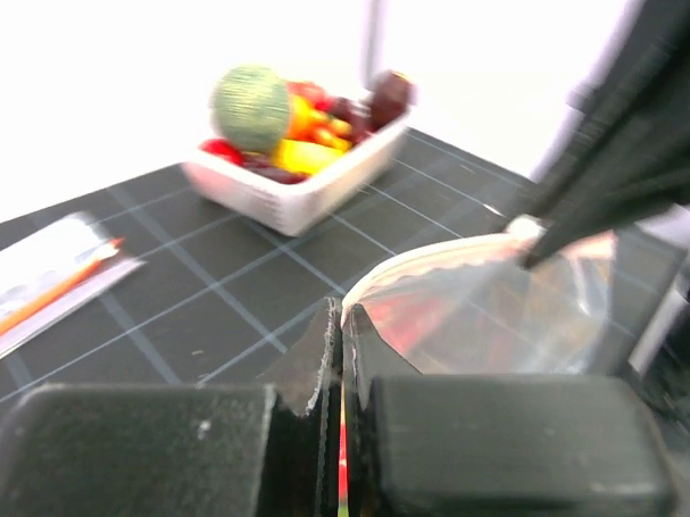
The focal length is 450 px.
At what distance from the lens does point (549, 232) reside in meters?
0.168

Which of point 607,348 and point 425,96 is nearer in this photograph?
point 607,348

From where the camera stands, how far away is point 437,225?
0.661m

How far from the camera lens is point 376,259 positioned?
0.595 metres

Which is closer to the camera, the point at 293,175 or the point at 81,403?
the point at 81,403

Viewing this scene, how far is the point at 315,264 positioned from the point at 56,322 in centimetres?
29.7

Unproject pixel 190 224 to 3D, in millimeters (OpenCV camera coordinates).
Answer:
(-217, -48, 629)

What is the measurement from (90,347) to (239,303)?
0.516ft

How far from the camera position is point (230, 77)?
56.8 centimetres

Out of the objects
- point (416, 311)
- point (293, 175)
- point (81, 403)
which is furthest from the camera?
point (293, 175)

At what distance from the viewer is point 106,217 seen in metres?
0.630

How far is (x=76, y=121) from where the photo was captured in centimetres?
64.0

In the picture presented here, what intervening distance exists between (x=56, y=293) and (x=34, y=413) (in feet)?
1.862

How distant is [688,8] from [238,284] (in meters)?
0.483

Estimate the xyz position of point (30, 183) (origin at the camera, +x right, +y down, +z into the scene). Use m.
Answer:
(-0.447, -0.107, 0.634)

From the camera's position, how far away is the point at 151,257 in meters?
0.572

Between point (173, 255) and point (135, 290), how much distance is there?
0.232 feet

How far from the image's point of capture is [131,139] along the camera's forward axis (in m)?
0.710

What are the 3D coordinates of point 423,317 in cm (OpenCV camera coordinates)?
(3.0, 2.3, 17.3)

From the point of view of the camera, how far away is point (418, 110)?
0.953 metres

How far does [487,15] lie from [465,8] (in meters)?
0.046

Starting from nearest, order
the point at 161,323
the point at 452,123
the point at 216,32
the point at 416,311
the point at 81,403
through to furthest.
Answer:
the point at 81,403 → the point at 416,311 → the point at 161,323 → the point at 216,32 → the point at 452,123

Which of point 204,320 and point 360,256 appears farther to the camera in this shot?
point 360,256
